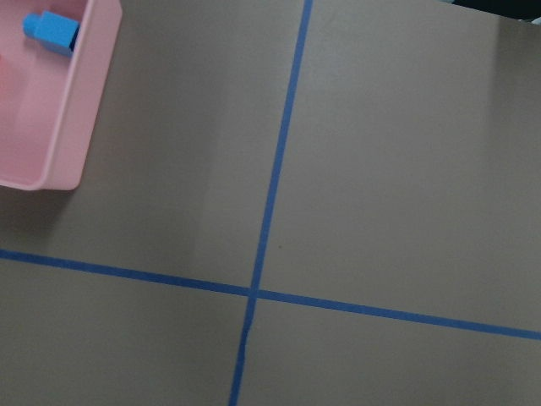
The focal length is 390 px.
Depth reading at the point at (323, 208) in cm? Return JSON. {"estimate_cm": 46.6}
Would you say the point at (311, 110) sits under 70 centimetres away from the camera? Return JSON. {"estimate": true}
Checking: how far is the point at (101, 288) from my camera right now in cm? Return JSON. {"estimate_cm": 43.0}
